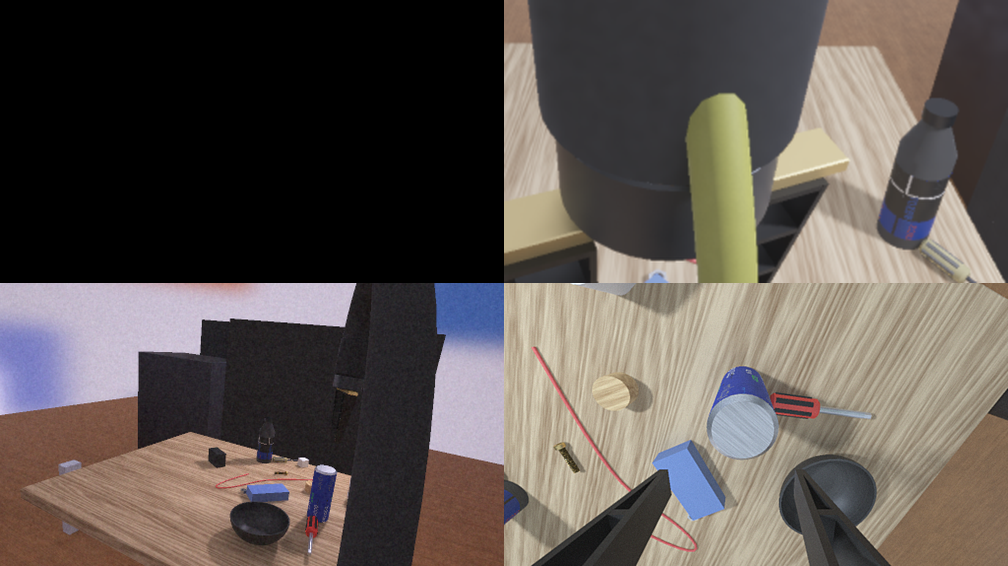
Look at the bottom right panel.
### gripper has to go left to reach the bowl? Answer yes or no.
No.

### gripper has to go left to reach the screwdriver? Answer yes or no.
No.

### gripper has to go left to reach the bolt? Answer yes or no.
Yes.

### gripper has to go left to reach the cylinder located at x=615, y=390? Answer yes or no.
Yes.

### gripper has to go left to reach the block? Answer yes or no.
Yes.

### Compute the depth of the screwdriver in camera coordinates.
About 0.281m.

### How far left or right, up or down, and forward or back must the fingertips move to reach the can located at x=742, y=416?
Right 0.001m, up 0.007m, forward 0.072m.

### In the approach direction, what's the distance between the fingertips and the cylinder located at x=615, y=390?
About 0.174m.

